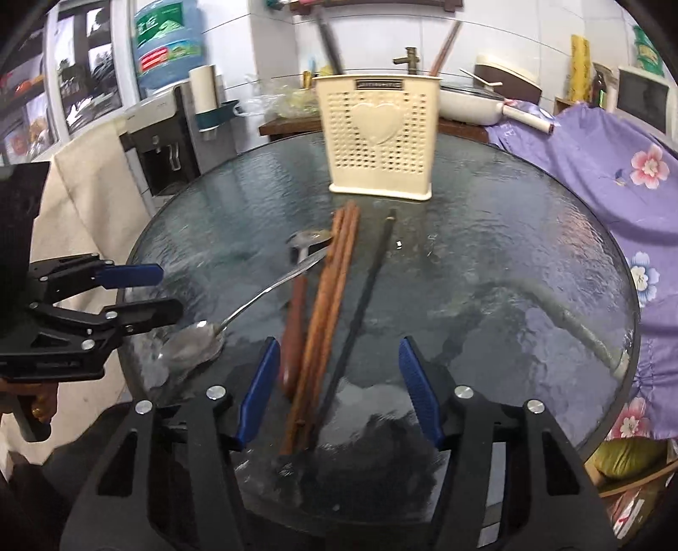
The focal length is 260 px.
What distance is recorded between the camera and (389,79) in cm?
21.6

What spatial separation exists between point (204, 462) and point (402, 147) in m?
0.318

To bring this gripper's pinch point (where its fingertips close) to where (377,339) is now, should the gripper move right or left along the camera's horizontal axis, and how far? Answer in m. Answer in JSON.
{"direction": "right", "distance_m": 0.026}

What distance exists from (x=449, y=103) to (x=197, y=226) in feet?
2.619

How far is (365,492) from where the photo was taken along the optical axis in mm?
104

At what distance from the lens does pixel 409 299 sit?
7.94 inches

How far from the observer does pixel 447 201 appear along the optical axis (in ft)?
1.021

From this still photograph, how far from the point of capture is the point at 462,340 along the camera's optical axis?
0.553ft

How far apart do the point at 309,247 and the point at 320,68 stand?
1209 millimetres

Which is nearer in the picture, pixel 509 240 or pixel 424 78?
pixel 424 78

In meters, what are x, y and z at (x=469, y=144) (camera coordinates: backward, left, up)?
(-0.521, -0.319, 0.315)

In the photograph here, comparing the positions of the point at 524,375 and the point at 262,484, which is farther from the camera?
the point at 524,375

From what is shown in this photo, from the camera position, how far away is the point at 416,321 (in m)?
0.186

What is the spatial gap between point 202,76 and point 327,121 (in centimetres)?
68.1

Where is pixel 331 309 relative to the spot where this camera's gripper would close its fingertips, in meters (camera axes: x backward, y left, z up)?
(-0.064, 0.006, 0.010)

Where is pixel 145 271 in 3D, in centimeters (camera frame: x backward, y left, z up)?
(-16.6, 15.3, 0.2)

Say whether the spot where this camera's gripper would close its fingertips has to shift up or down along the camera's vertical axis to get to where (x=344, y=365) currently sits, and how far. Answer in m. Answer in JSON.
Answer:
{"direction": "down", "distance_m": 0.024}

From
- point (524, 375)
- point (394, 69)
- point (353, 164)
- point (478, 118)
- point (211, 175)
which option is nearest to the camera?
point (524, 375)

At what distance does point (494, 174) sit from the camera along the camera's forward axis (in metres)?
0.379

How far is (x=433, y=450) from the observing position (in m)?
0.117

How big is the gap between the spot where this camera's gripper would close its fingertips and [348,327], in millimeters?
58

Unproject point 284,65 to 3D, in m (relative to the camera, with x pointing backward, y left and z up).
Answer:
(-0.869, 0.242, 0.925)

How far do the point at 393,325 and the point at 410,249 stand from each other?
0.091m

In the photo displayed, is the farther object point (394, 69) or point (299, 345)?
point (394, 69)

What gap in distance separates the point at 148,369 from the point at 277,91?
0.997 metres

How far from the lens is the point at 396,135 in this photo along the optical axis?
0.264 metres

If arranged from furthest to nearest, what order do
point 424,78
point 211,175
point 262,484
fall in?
1. point 211,175
2. point 424,78
3. point 262,484
